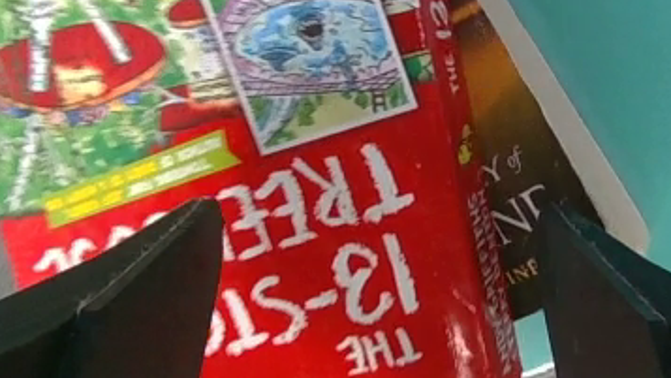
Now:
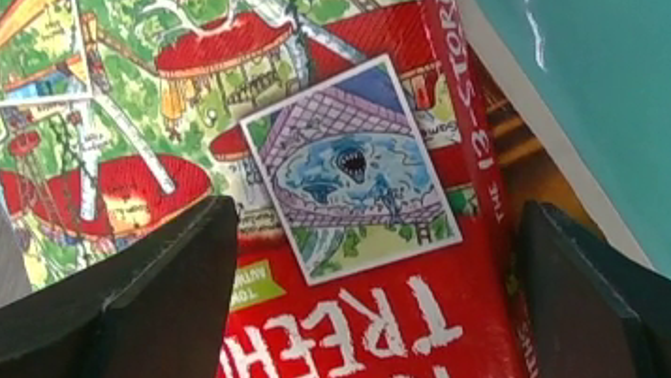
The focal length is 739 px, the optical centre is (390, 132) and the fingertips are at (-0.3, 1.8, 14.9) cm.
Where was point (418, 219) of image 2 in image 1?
[374, 86]
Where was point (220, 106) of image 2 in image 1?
out of view
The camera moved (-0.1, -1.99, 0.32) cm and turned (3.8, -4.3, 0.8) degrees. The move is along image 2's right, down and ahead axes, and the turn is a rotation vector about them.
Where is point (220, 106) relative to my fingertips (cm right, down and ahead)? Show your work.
In image 1: out of view, so can't triangulate
Estimated depth ≈ 15.5 cm
Right of the camera = (x − centre x) × depth / focal length = (220 − 390) × 15.5 / 739 = -3.6 cm
Down from the camera = (y − centre y) × depth / focal length = (106 − 132) × 15.5 / 739 = -0.5 cm
Offset = (right, down, depth) − fingertips = (-3.6, -0.5, 15.5) − (-0.3, 1.8, 14.9) = (-3.3, -2.3, 0.6) cm
Between the fingers? no
